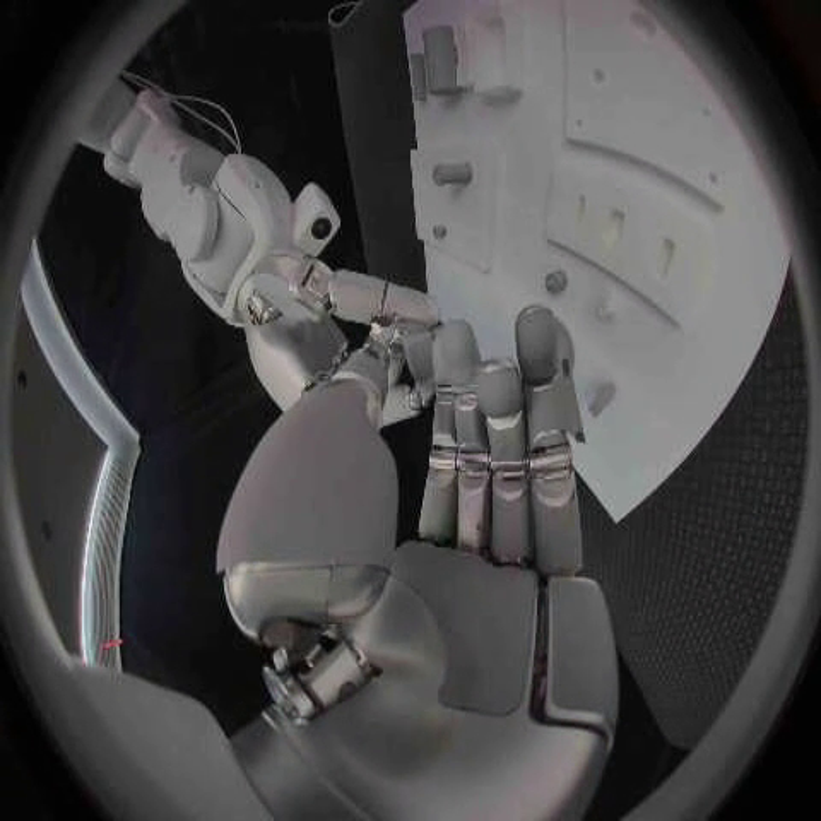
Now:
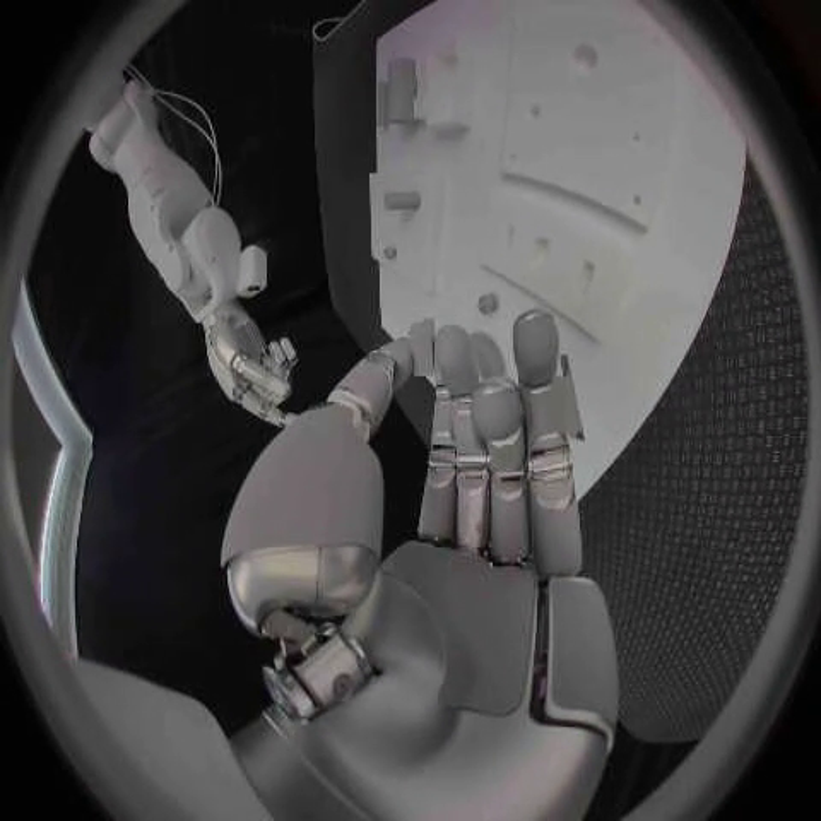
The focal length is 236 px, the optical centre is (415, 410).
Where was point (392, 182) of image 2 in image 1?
[438, 155]
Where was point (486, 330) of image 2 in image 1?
[552, 312]
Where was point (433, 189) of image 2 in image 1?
[487, 159]
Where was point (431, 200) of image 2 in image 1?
[485, 172]
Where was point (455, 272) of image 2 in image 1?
[516, 249]
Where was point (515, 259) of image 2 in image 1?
[586, 233]
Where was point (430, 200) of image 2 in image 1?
[483, 172]
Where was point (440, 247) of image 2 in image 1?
[497, 222]
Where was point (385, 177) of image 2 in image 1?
[429, 151]
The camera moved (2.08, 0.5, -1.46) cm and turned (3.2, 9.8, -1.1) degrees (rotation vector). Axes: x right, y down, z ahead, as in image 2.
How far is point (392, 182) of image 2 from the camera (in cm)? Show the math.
In image 1: (438, 155)
Lens distortion: too large to triangulate
Estimated depth ≈ 22.9 cm
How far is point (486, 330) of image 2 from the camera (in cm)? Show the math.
In image 1: (552, 312)
Lens distortion: too large to triangulate
Estimated depth ≈ 21.7 cm
